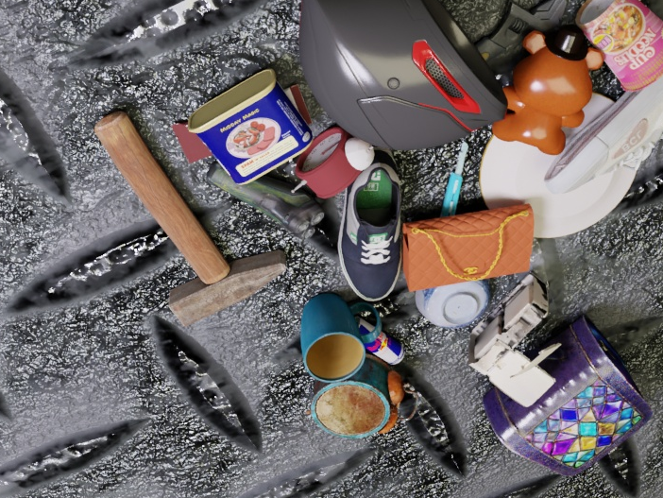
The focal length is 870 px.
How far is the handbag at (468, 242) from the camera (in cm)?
117.1
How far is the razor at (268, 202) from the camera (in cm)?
108.0
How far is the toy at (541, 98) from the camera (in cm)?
107.2
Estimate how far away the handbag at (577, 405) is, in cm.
132.7
